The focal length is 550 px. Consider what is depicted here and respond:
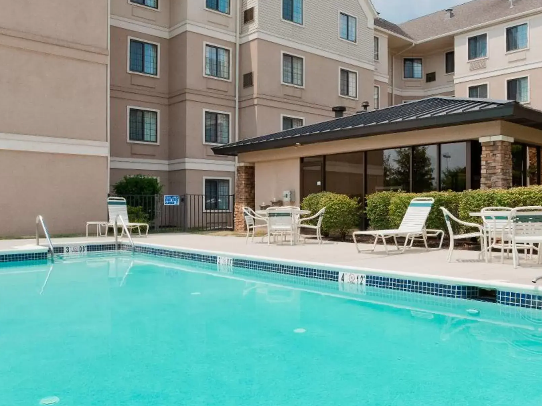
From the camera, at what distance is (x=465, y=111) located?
1066 centimetres

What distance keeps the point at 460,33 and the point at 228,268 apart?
22.1 meters

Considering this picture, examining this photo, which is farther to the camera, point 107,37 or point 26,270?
point 107,37

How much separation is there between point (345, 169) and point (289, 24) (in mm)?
11051

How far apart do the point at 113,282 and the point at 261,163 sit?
8.75 metres

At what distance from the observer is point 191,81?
842 inches

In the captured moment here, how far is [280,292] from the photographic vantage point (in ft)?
26.2

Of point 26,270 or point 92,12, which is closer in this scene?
point 26,270

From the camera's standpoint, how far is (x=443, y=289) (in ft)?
22.2

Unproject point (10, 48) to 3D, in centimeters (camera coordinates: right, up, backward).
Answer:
(-715, 433, -1605)

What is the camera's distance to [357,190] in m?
14.1

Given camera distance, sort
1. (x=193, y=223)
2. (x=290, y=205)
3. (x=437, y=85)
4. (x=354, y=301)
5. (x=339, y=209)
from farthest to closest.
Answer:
(x=437, y=85), (x=193, y=223), (x=290, y=205), (x=339, y=209), (x=354, y=301)

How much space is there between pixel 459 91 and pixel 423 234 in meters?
19.2

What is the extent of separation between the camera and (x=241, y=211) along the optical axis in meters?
18.0

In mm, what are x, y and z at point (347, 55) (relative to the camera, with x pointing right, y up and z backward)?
(3640, 7051, -25373)

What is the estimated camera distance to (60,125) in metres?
16.9

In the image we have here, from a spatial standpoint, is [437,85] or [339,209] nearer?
[339,209]

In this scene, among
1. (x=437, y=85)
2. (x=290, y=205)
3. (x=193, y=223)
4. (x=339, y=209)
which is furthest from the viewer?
(x=437, y=85)

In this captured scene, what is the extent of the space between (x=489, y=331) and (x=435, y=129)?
24.0ft

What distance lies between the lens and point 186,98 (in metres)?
21.4

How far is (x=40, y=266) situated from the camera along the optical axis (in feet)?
37.9

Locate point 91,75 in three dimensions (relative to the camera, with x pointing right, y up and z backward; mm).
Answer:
(-5421, 3944, -17417)

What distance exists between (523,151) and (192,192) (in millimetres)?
13073
